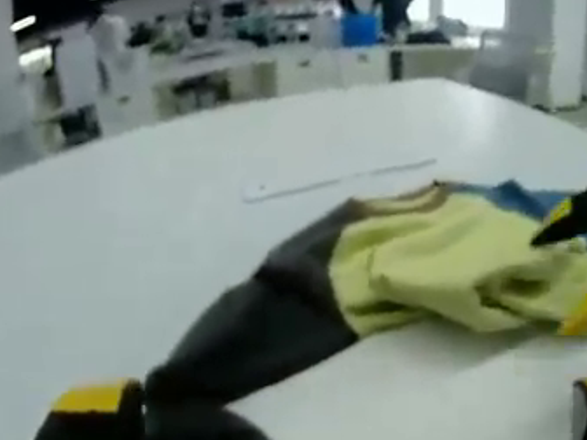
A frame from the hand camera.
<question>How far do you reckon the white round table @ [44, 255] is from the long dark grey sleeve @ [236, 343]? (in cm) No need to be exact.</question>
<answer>About 37 centimetres.</answer>
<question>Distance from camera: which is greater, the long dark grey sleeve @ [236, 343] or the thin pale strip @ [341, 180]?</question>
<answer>The thin pale strip.</answer>
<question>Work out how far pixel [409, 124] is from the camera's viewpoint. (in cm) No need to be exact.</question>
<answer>About 70 centimetres.</answer>
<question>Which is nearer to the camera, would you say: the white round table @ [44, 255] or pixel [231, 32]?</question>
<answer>The white round table @ [44, 255].</answer>
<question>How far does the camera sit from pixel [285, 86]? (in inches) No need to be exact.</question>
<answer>About 86 inches.</answer>
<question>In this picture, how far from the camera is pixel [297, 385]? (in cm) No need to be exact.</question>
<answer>About 24 centimetres.</answer>
